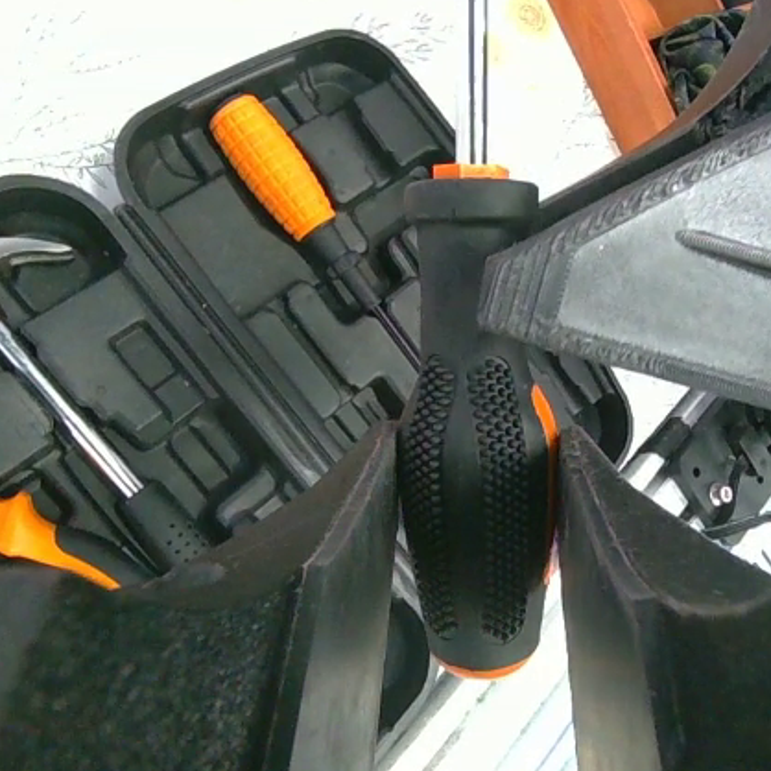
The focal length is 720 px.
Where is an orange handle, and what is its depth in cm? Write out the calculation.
Location: (251, 137)
Edge pixels: (227, 104), (315, 227)
Apparent size = √((315 - 227)² + (227 - 104)²) = 151 px
Actual size ≈ 6.1 cm
Depth = focal length · actual size / apparent size = 720 · 6.1 / 151 = 29.1 cm
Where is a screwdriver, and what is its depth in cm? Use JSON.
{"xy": [476, 441], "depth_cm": 12.3}
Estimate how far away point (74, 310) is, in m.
0.254
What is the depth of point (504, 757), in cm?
33.9
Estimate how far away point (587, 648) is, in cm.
9.9
